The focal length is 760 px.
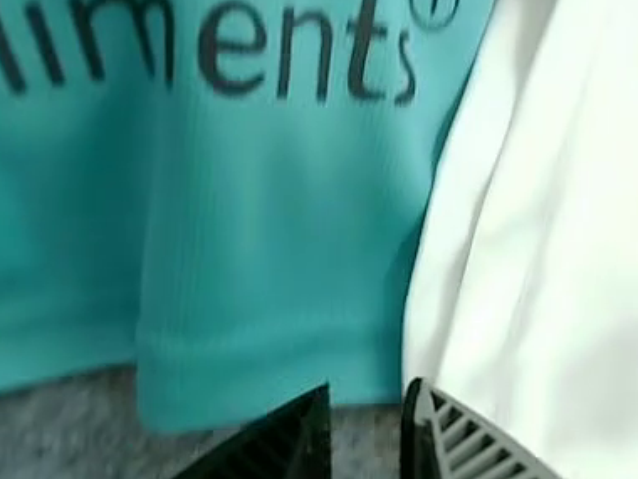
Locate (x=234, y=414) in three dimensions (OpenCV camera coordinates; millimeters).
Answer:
(-15, 31, 135)

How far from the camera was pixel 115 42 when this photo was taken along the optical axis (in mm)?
120

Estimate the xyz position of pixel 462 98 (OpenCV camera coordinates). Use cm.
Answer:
(2.6, -2.5, 13.7)

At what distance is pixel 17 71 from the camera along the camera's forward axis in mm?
119

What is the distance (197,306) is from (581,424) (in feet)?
0.232

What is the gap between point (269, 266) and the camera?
0.424 ft

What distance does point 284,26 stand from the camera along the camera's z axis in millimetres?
120

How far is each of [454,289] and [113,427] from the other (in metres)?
0.070

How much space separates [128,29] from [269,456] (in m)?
0.066

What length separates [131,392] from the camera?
0.147 m

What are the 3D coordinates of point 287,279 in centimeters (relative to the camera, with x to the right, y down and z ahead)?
(-0.5, 0.7, 13.2)

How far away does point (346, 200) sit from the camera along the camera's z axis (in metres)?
0.131

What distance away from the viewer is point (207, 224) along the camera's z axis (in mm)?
121

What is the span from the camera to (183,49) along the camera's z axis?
116 mm

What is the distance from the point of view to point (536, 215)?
5.25 inches

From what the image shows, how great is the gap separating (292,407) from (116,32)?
2.49 inches

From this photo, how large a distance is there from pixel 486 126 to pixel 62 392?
0.303 feet
